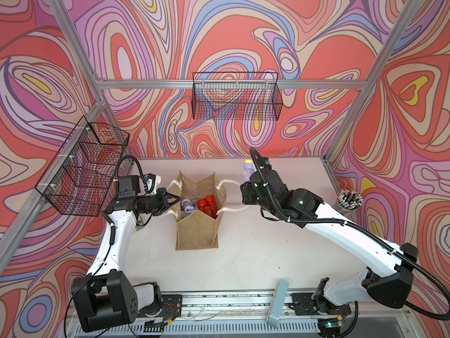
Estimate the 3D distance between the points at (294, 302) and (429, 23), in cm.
102.8
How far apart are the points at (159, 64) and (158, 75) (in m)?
0.047
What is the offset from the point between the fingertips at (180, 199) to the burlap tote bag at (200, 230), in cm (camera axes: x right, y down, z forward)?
7.3, 12.7, 2.4
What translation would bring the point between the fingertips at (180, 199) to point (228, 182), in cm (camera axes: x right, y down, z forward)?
18.5, -6.5, 3.6
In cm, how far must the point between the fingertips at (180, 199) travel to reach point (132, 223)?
25.2
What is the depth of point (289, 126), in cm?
110.9
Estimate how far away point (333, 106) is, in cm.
101.1
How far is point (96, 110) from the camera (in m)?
0.887
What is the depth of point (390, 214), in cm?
80.1
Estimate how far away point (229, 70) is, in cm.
89.5
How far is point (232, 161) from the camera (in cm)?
124.5
